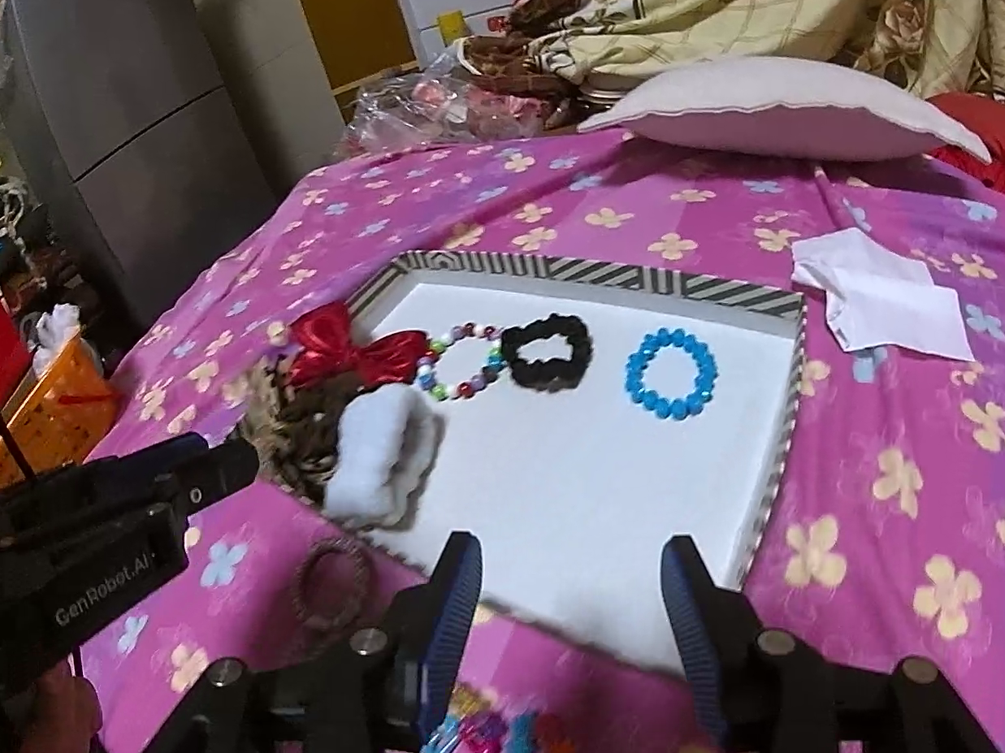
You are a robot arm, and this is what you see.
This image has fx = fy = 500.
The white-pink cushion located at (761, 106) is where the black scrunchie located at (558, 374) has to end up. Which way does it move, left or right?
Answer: Right
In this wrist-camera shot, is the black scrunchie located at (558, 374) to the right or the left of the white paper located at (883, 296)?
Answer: Left
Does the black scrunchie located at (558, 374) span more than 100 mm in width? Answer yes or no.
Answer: No
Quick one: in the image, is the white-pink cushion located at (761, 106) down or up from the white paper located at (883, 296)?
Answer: Up
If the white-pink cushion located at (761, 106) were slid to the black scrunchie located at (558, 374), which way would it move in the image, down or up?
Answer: Down
